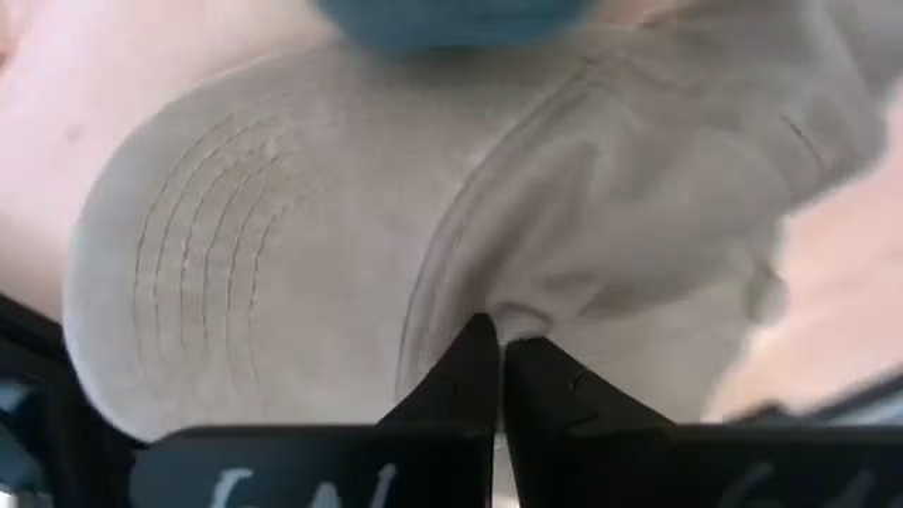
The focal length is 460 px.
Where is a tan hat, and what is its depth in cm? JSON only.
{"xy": [359, 196], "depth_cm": 11.9}
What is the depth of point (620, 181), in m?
0.109
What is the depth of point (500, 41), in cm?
10.3
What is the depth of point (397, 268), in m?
0.123
